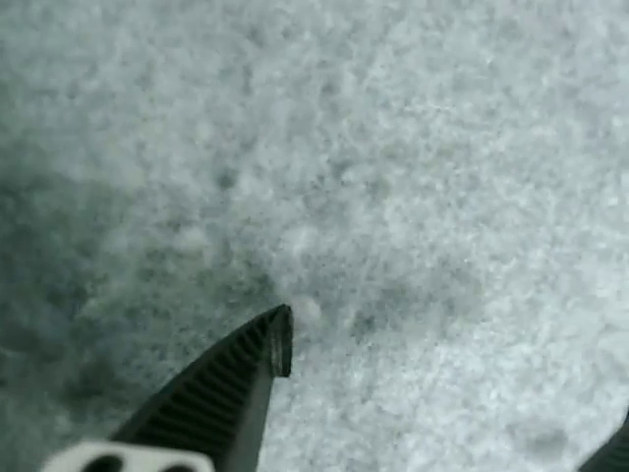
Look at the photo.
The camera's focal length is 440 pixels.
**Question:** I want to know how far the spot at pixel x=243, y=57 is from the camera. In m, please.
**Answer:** Its depth is about 0.122 metres.

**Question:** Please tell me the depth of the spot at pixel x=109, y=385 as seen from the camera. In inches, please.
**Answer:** 4.5 inches, roughly.

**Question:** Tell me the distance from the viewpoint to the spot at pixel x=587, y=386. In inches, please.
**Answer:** 5.7 inches or so.

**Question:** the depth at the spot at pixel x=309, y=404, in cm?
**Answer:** About 12.7 centimetres from the camera.

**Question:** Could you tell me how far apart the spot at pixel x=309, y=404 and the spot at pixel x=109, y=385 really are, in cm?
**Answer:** 5.3 centimetres

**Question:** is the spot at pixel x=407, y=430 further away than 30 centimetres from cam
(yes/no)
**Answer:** No.

